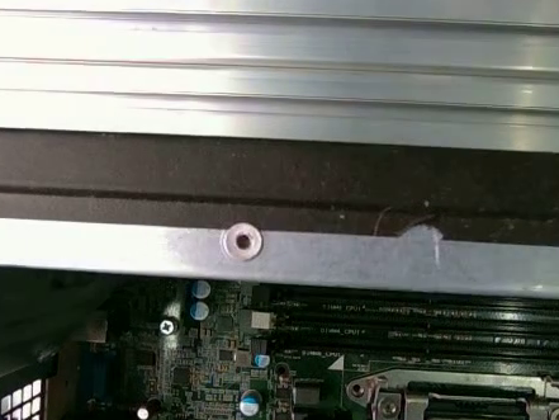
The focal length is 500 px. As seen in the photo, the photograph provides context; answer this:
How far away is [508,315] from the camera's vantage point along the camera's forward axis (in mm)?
205

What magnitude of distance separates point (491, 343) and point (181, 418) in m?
0.13

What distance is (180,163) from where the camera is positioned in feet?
0.22

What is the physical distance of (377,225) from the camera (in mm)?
65

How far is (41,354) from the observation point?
0.479 feet

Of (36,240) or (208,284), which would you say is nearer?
(36,240)

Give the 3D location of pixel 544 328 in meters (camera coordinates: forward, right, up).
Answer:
(0.204, 0.110, -0.049)

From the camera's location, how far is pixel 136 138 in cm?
6.6

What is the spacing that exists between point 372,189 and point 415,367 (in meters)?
0.16

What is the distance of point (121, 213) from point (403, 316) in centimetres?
16.5

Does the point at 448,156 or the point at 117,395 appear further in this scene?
the point at 117,395

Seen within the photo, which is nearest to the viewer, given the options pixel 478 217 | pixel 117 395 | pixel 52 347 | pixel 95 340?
pixel 478 217

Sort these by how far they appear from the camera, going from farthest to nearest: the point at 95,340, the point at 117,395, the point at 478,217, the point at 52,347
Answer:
the point at 117,395 > the point at 95,340 > the point at 52,347 > the point at 478,217

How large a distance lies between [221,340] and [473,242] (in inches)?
6.50

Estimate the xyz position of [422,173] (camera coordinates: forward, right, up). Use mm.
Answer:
(64, 18, 5)

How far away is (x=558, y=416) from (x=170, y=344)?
163 millimetres

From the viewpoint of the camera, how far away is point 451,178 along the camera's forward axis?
0.210 feet

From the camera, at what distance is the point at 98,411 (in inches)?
8.22

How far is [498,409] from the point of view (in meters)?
0.20

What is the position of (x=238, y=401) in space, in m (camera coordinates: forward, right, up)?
(0.211, -0.017, -0.081)

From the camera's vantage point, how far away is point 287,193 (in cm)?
6.5

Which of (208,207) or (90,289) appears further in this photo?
(90,289)

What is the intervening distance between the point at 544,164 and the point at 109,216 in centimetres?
5.7
